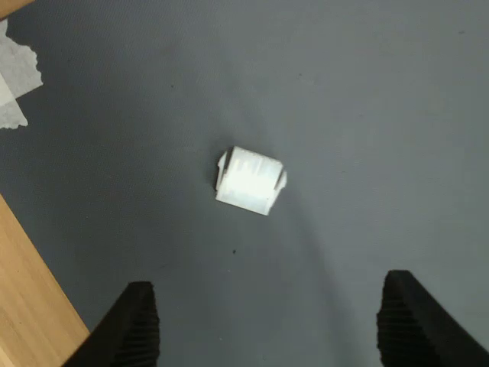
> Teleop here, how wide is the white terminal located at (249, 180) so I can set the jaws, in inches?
1.2 inches
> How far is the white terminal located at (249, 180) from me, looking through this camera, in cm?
I'd estimate 20.3 centimeters.
